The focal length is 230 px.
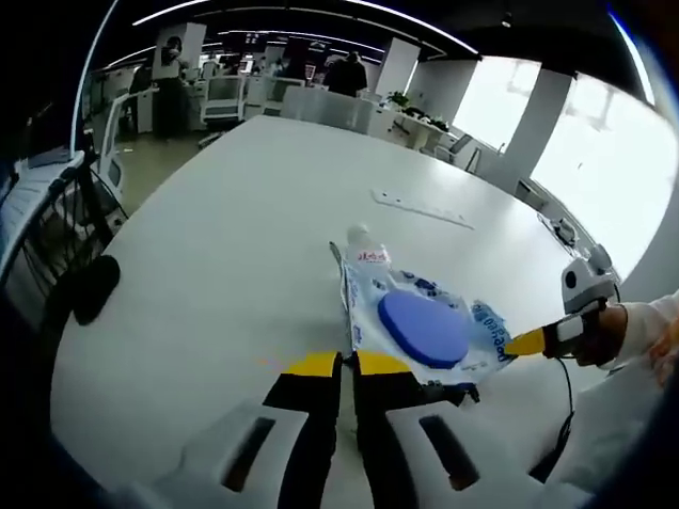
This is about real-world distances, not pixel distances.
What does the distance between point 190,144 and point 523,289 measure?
3.298 metres

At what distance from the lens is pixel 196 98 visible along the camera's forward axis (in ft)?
6.701

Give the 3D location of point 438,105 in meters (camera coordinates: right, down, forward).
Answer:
(2.208, -3.387, 3.933)

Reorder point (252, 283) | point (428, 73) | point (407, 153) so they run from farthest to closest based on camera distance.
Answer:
point (428, 73), point (407, 153), point (252, 283)

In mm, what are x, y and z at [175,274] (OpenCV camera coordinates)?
(-202, 25, 224)

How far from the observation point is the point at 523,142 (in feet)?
6.407

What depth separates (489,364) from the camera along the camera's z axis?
172 mm

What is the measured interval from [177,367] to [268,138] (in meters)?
0.656

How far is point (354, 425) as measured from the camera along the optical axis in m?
0.165

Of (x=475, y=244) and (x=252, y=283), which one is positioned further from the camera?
(x=475, y=244)

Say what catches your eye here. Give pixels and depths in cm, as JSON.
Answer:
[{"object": "white table", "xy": [212, 233], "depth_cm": 28.9}]

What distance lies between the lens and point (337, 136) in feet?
2.572

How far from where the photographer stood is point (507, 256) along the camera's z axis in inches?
18.66

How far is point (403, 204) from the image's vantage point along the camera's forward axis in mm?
490

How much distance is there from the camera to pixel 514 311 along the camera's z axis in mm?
331

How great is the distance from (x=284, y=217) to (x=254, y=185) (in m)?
0.114

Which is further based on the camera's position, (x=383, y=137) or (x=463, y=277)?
(x=383, y=137)

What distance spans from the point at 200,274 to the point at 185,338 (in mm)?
85
